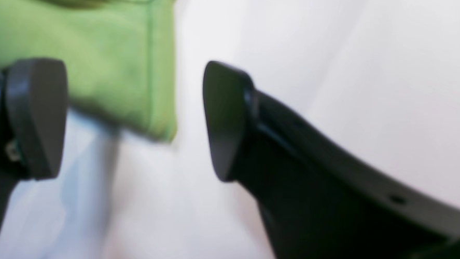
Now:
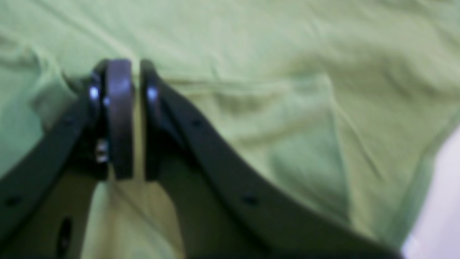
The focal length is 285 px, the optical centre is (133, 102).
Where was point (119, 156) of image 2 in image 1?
on the gripper
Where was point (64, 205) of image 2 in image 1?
on the gripper
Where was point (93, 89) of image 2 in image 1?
on the gripper
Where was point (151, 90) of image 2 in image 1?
on the gripper
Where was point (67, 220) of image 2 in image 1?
on the gripper
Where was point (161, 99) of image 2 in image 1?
on the gripper
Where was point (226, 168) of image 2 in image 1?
on the gripper
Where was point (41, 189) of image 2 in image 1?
on the gripper
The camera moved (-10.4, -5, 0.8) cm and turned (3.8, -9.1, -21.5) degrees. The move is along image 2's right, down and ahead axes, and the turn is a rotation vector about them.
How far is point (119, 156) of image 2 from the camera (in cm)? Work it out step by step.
In image 1: it moves with the camera, so can't triangulate
Estimated depth ≈ 9.5 cm
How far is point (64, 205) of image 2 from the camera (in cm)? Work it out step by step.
In image 1: it moves with the camera, so can't triangulate
Estimated depth ≈ 7.1 cm
